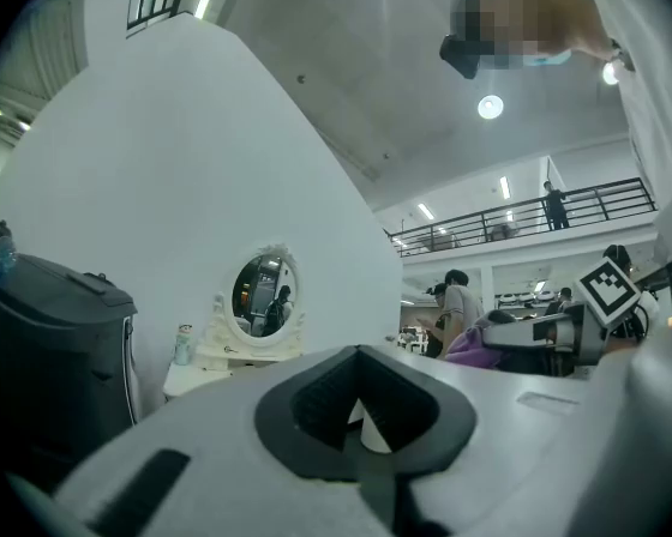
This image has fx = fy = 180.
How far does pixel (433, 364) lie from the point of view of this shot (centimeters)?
7.7 cm

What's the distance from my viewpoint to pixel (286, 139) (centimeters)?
144.8 cm

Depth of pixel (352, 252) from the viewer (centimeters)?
185.6 cm

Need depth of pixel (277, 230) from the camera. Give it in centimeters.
133.7 cm

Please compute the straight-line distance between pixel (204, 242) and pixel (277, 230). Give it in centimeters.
51.9 cm

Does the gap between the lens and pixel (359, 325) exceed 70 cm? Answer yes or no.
Yes

